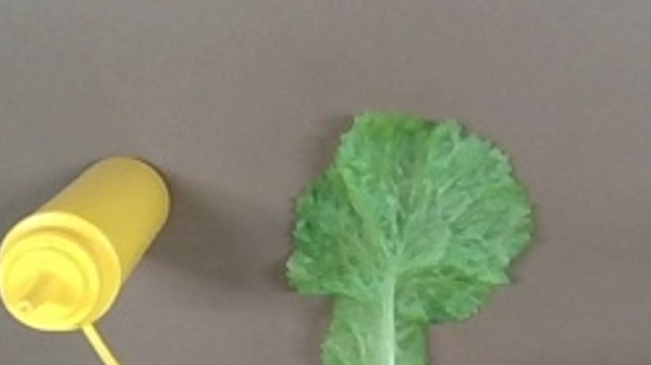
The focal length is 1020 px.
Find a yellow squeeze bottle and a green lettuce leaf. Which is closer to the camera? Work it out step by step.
Yellow squeeze bottle: pixel (66, 258), depth ~ 37.7 cm
Green lettuce leaf: pixel (410, 227), depth ~ 50.8 cm
Compare the depths: 37.7 < 50.8
Answer: yellow squeeze bottle
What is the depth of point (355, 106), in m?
0.513
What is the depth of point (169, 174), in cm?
52.1
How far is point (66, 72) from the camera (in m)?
0.508
